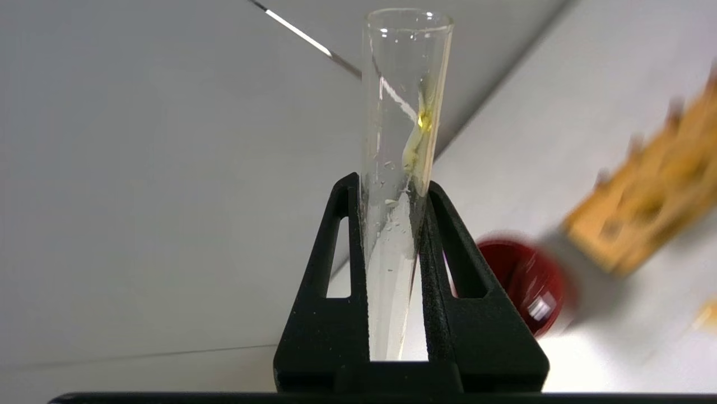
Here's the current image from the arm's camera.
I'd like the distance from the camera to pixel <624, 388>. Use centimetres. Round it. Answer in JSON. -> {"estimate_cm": 28}
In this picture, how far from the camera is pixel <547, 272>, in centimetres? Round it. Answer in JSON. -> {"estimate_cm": 26}
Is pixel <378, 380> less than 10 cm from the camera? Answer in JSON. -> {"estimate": true}
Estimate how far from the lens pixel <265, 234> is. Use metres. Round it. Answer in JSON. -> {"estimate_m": 0.41}
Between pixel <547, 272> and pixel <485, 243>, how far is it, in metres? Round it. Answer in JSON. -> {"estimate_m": 0.05}
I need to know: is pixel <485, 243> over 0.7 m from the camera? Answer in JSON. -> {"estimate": false}
